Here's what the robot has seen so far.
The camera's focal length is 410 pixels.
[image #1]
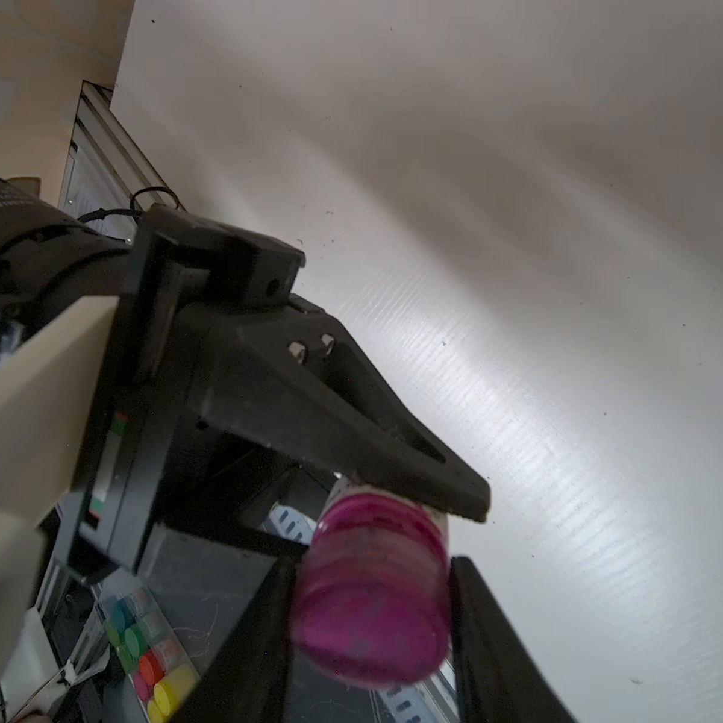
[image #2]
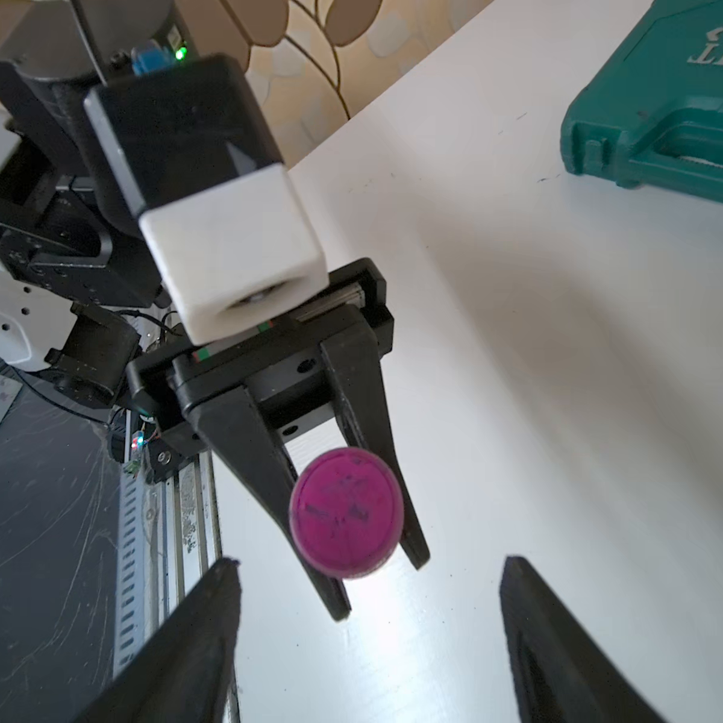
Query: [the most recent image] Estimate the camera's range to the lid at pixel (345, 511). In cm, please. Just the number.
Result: 12.3
